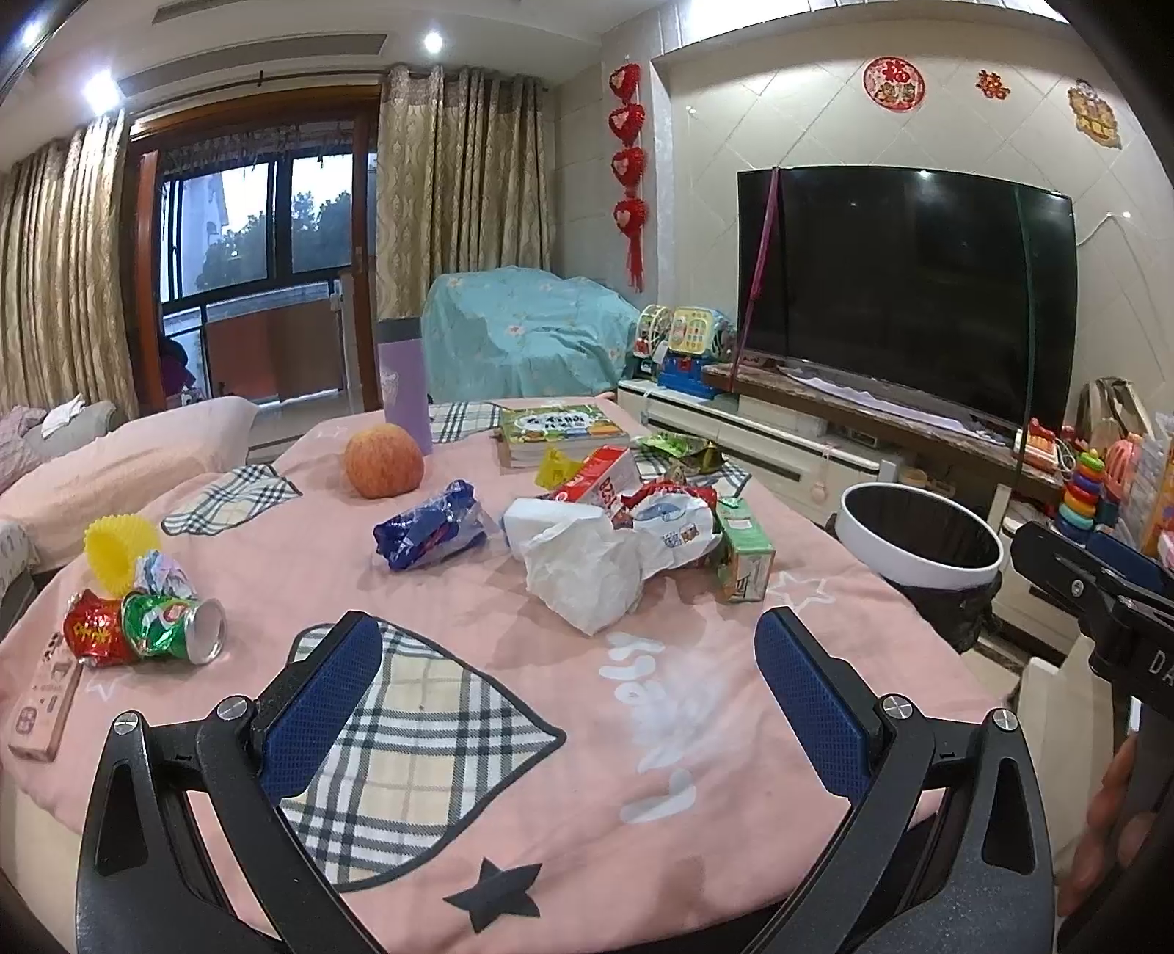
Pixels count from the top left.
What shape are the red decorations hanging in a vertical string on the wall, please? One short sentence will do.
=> They are heart-shaped.
Could a parallel gripper set to 7 cm close around the blue wrapper seen at (430, 525)? Reply YES or NO.
=> YES.
How far away does the pink-covered table seen at (705, 705) sit from the point where this was shot?
=> 23.1 cm.
How far is it from the purple bottle seen at (404, 386) over to the crumpled white tissue seen at (584, 569)?
=> 39.6 cm.
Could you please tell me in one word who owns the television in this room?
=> Unknown
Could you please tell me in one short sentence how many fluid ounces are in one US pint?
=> There are 16 US fluid ounces in one US pint.
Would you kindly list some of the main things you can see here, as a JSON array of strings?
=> ["apple", "purple bottle", "book", "blue wrapper", "crumpled white paper", "crushed can", "green carton", "trash bin", "television", "curtains"]
